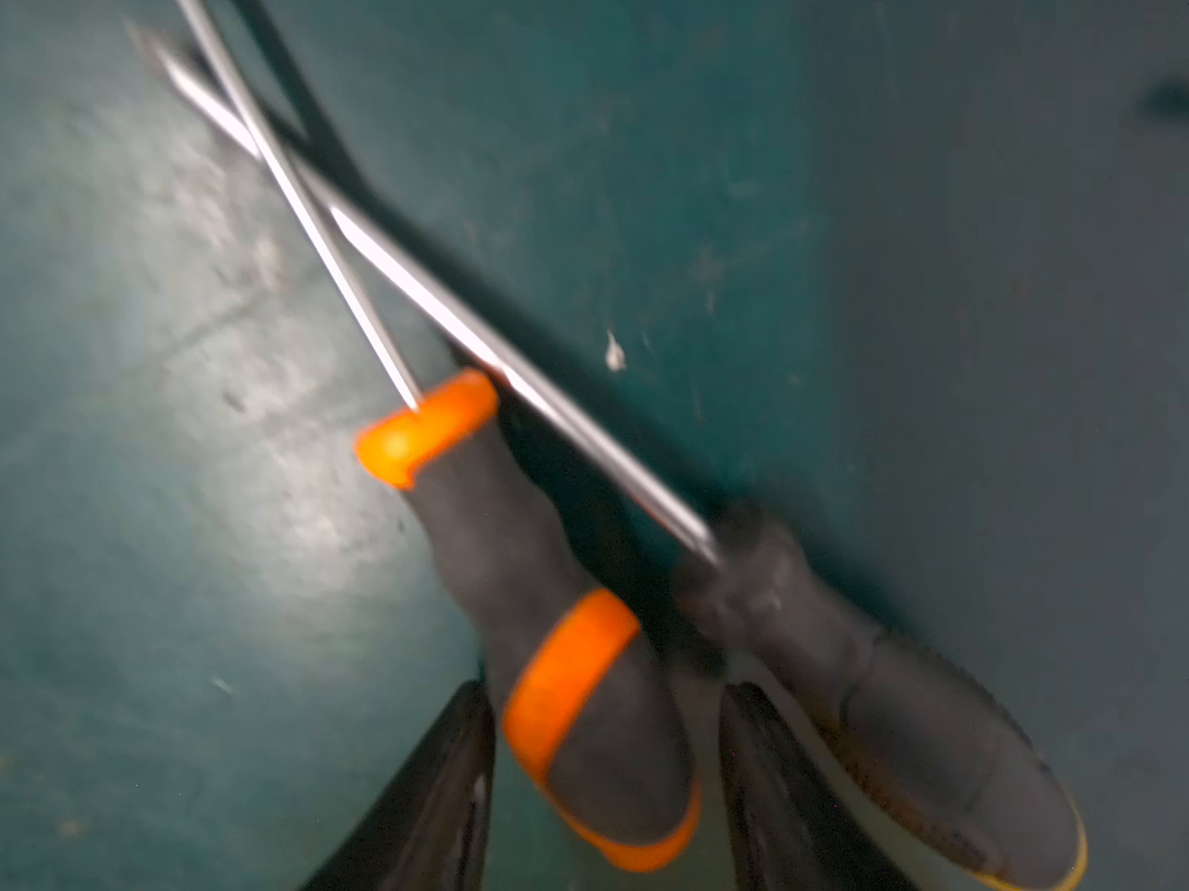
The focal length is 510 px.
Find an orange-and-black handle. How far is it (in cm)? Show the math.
Position in the image: (574, 673)
Edges: (484, 659), (611, 593)
Apparent span = √((611 - 484)² + (659 - 593)²) = 143 px
Physical span ≈ 2.2 cm
Depth = focal length · physical span / apparent span = 510 · 2.2 / 143 = 7.8 cm
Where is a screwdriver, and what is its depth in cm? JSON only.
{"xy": [929, 746], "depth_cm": 8.7}
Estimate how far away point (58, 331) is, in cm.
8.0
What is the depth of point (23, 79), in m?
0.071
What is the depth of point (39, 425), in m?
0.084
